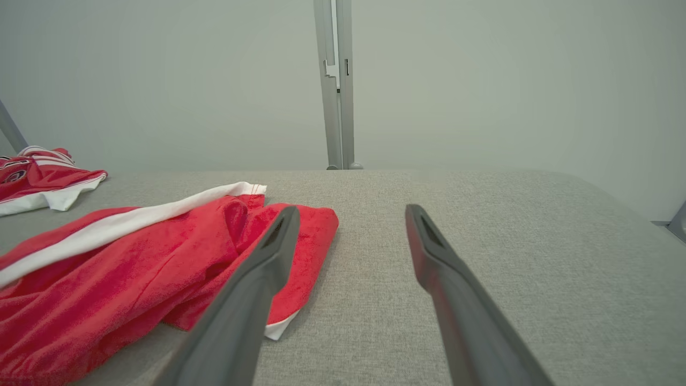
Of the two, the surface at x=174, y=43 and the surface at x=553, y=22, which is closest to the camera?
The surface at x=553, y=22 is in front.

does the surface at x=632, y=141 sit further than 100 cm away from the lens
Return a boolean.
False

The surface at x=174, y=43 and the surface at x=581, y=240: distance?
82.6 cm or so.

